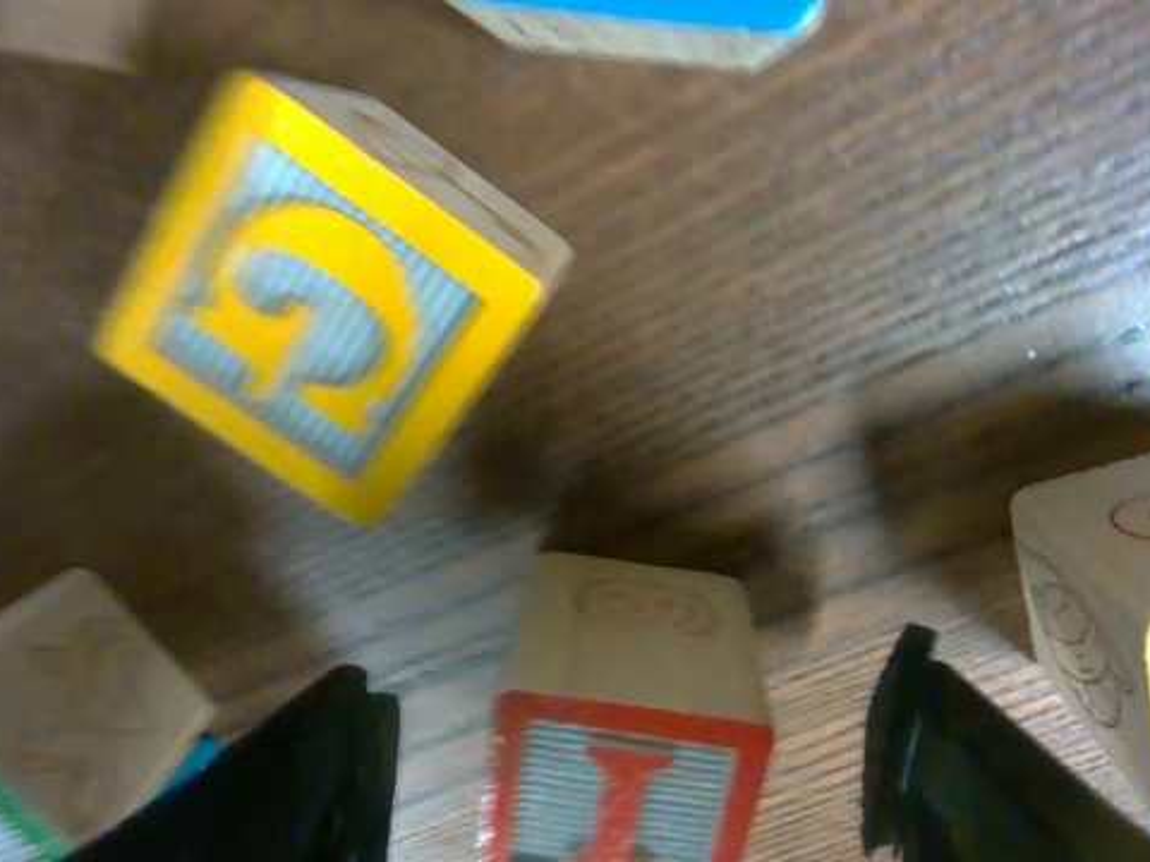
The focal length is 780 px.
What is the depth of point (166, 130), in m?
0.093
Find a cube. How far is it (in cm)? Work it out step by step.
Position in the image: (339, 283)
Endpoints: (170, 185), (477, 389)
Apparent size = √((477 - 170)² + (389 - 185)²) = 369 px
Physical size ≈ 3.1 cm
Depth = focal length × physical size / apparent size = 780 × 3.1 / 369 = 6.6 cm
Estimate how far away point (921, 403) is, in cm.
9.9
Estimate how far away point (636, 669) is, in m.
0.086
